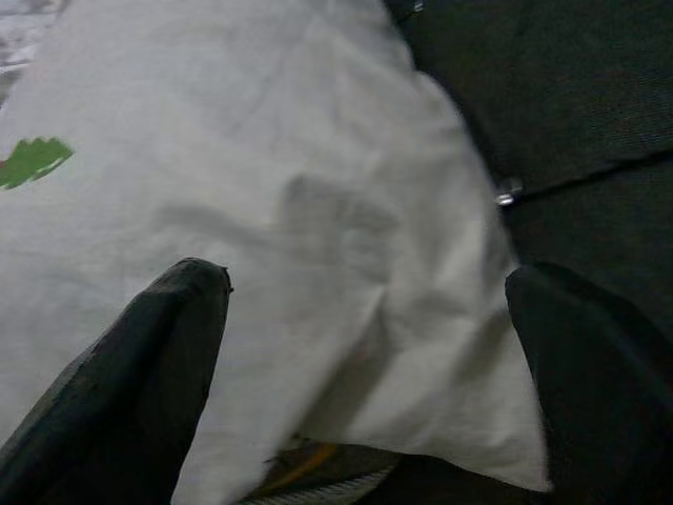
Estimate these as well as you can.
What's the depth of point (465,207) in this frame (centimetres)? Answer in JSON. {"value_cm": 23}
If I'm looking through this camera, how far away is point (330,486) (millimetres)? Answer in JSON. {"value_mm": 357}
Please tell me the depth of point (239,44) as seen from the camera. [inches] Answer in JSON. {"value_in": 11}
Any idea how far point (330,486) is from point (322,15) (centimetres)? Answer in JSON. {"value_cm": 37}
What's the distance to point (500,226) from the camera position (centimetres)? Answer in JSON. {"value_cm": 24}
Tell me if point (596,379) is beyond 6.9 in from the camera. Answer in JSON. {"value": false}
